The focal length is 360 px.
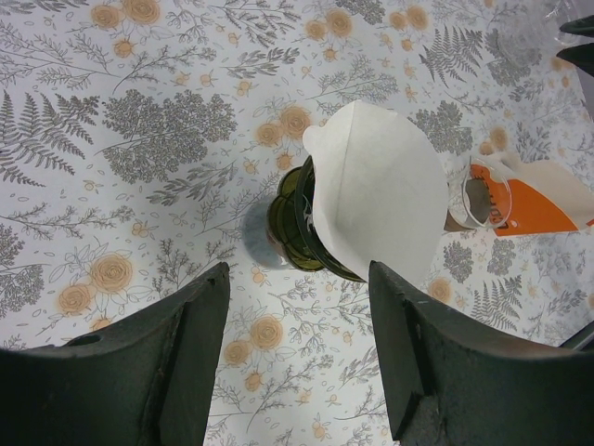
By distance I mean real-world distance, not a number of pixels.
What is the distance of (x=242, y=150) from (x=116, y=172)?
14.2 cm

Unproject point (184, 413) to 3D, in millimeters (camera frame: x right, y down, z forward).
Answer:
(-30, 48, 92)

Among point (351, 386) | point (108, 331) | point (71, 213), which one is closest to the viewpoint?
point (108, 331)

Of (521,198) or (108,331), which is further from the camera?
(521,198)

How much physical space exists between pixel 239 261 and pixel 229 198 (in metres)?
0.07

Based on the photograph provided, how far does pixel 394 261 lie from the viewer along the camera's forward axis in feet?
0.75

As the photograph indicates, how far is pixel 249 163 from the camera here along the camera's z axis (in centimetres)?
44.4

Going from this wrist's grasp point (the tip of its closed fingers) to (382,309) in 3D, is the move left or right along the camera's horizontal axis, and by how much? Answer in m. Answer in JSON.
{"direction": "right", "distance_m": 0.029}

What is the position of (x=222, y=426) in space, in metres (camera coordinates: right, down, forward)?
(-0.089, 0.224, 0.398)

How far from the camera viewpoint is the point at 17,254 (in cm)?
34.8

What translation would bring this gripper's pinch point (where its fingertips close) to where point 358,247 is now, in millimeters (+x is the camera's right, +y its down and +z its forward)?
(38, -5, 83)

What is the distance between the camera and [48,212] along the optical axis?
1.184ft

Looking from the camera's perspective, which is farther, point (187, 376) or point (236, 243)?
point (236, 243)

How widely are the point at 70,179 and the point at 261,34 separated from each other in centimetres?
29.0

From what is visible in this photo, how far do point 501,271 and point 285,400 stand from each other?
392 millimetres

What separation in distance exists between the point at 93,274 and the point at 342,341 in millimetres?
298

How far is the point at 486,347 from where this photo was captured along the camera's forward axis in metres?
0.07

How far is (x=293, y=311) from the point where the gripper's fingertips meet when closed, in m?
0.31

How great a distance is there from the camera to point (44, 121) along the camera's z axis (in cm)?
36.8

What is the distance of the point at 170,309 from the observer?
0.311ft

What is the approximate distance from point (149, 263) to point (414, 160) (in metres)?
0.30

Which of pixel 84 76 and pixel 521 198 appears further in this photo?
pixel 521 198

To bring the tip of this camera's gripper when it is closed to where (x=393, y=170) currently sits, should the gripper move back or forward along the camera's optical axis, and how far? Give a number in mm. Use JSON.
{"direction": "forward", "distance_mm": 82}

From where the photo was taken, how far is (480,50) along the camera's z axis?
61.7cm

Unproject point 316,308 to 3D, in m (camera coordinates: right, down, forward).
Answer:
(0.018, 0.105, 0.455)

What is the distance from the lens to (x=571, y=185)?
48.8 cm

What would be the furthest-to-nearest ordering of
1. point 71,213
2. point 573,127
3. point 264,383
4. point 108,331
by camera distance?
point 573,127, point 264,383, point 71,213, point 108,331
